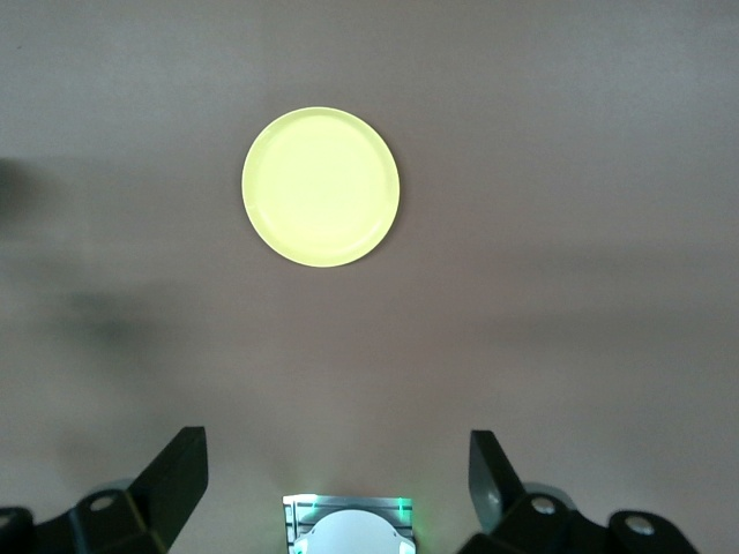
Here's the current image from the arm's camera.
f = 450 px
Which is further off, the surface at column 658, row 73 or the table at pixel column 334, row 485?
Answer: The table at pixel column 334, row 485
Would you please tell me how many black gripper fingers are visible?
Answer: Two.
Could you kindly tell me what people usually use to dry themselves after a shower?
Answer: A towel.
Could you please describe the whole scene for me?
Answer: A round, pale yellow-green plate rests on a plain grey surface with a few soft shadows. Two black gripper fingers reach in from the lower corners, and a white rounded part with a greenish glow sits between them at the bottom edge.
